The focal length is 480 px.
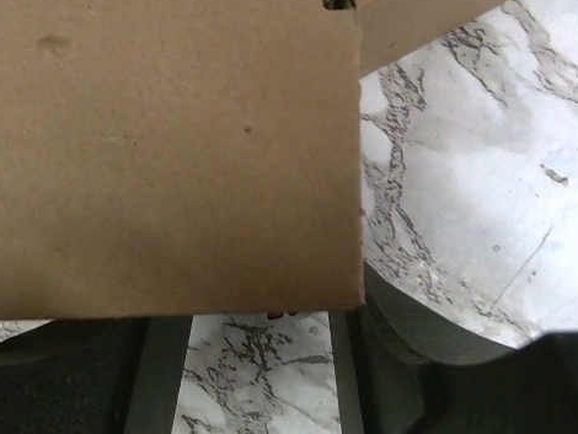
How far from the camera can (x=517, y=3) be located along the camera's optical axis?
0.503 ft

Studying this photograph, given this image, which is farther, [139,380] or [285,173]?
[139,380]

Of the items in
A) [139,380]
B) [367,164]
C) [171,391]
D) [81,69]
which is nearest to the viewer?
[81,69]

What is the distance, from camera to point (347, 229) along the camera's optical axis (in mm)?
65

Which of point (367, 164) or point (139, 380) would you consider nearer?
point (139, 380)

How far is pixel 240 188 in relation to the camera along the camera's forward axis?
0.207 feet

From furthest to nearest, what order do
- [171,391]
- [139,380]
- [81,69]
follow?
[171,391]
[139,380]
[81,69]

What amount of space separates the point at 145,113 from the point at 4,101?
0.060 ft

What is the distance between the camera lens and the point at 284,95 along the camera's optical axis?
62mm

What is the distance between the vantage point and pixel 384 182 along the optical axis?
15.9 cm

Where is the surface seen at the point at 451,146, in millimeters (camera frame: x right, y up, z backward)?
(54, 23, -158)

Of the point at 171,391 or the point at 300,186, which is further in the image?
the point at 171,391

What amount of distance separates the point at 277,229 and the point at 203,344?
0.110 meters

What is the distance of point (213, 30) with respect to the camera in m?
0.060

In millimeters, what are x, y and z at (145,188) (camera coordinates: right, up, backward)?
(-19, 4, -63)

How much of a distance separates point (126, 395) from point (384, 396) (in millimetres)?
43

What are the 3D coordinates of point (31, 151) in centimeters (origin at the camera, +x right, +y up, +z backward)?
(-3.3, 0.8, -6.1)

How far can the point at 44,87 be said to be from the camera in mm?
60

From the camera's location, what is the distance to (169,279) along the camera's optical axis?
0.213 ft

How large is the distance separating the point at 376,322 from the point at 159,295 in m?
0.040

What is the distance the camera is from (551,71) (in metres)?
0.156

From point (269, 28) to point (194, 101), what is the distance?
13 mm

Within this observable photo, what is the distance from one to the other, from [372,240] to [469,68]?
65 mm
